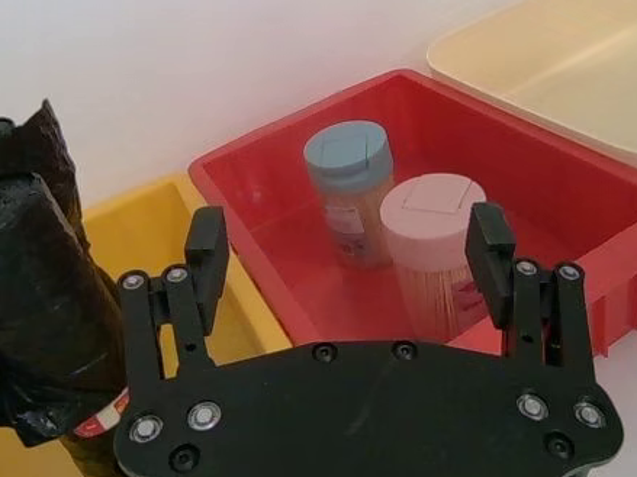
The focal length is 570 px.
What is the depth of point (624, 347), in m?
0.302
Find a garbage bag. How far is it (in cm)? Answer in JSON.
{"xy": [2, 255], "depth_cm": 18.4}
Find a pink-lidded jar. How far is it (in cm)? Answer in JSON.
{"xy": [427, 209], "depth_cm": 28.2}
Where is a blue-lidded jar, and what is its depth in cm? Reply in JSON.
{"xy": [350, 163], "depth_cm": 33.4}
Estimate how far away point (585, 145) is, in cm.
32.9
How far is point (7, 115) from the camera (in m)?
0.384
